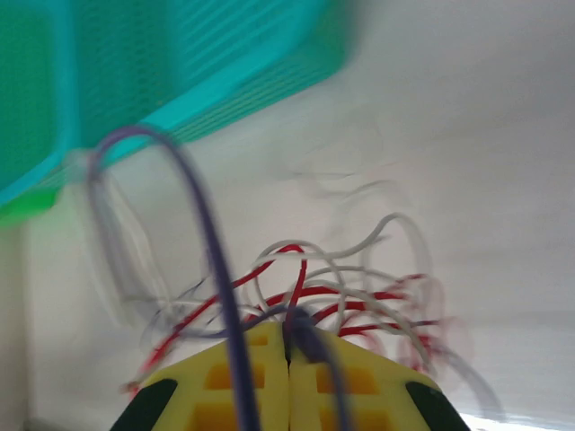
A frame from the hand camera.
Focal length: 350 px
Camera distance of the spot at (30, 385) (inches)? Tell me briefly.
The estimated depth of the spot at (30, 385) from the camera is 25.5in.
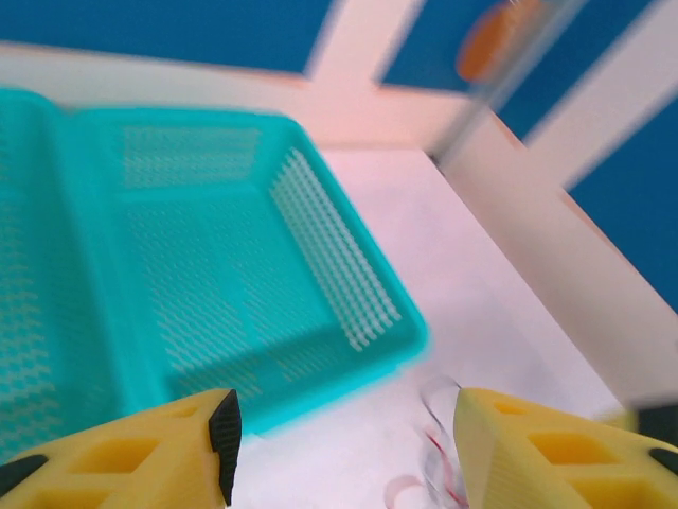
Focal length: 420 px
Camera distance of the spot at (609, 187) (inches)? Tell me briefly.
The estimated depth of the spot at (609, 187) from the camera is 26.4in.
